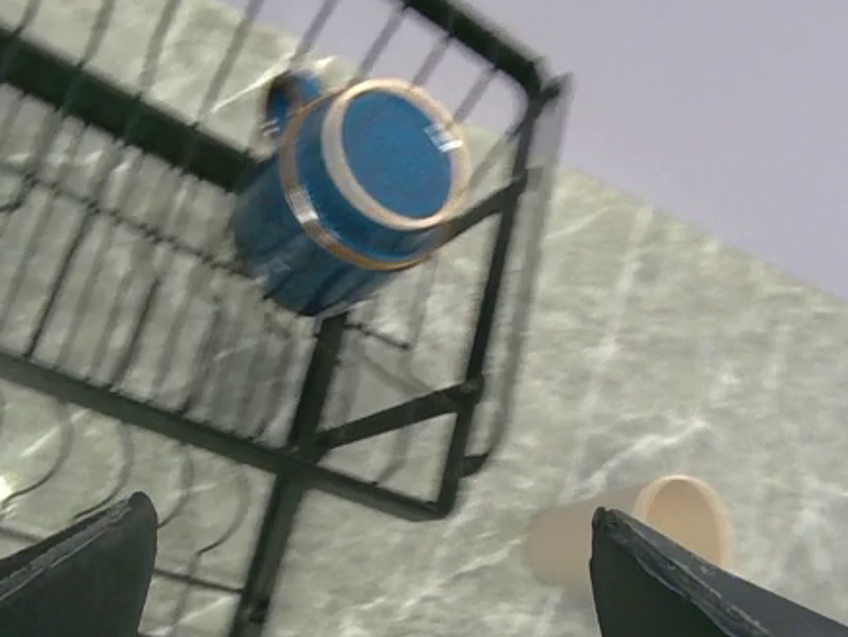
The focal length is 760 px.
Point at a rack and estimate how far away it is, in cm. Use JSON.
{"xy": [30, 336], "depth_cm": 43.2}
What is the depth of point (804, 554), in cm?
74.8
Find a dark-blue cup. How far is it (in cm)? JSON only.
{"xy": [354, 201], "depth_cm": 23.0}
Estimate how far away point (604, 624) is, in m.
0.138
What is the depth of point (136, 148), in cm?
46.8
